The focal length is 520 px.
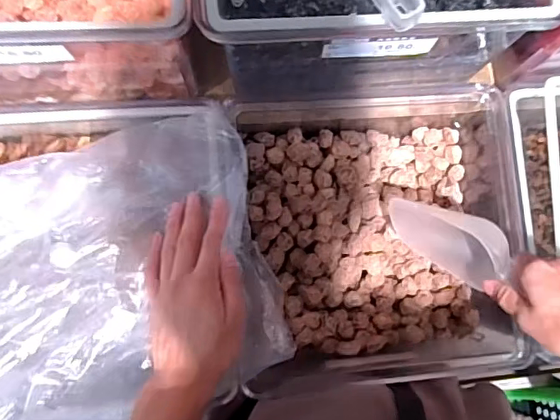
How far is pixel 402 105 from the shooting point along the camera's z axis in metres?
0.603

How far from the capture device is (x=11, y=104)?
577 millimetres

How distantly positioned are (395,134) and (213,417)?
403mm

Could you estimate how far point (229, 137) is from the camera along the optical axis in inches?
20.35

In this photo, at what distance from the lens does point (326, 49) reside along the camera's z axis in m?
0.454

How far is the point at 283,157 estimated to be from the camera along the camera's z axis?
24.67 inches

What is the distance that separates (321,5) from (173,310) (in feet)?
0.926

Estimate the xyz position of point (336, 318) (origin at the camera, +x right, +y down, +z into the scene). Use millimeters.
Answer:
(69, 129, 618)

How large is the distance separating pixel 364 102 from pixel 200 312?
306 mm

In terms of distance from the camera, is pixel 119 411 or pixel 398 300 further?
pixel 398 300

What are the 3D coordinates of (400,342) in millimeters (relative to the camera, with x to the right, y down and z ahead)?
(147, 159, 616)

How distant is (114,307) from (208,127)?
0.196m

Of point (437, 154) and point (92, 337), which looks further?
point (437, 154)

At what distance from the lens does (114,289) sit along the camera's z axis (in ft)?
1.668

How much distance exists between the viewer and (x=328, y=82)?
550mm

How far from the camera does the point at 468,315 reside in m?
0.606

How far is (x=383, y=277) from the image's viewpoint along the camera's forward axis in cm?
64.0

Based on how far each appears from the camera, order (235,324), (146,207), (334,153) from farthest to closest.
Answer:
(334,153) > (146,207) > (235,324)

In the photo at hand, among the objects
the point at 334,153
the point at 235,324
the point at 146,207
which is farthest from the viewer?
the point at 334,153

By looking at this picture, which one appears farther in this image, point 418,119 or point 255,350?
point 418,119

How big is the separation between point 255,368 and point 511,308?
0.239 metres

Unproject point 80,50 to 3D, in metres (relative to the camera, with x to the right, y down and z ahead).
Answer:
(-0.175, -0.142, 0.486)

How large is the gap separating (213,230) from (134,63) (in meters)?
0.172
